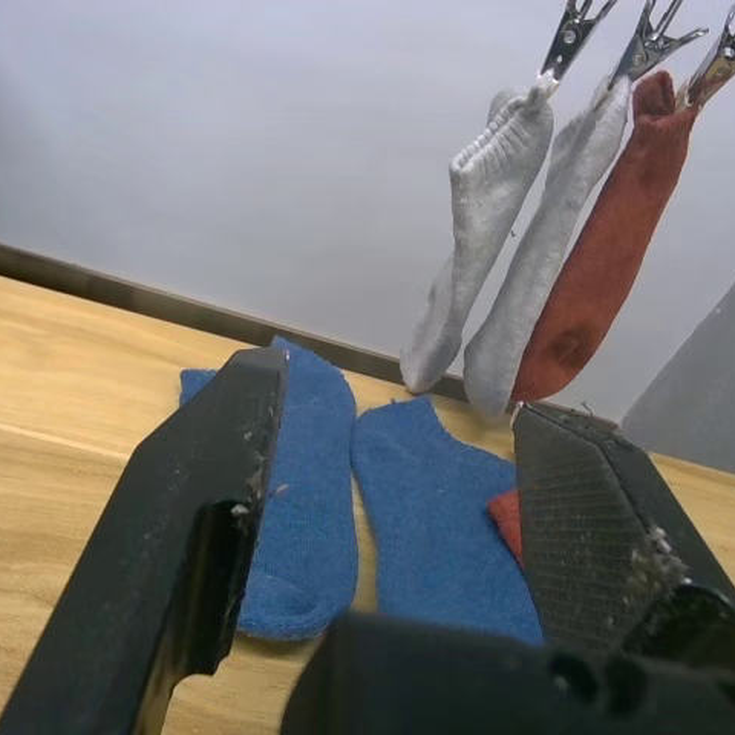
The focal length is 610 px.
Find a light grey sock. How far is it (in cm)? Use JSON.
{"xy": [585, 146], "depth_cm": 26.8}
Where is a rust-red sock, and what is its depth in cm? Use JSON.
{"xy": [596, 279], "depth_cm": 31.1}
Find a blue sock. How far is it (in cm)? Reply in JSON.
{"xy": [307, 558], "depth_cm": 27.3}
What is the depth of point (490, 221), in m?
0.285
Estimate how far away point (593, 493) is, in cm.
7.6
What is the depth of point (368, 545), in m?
0.291
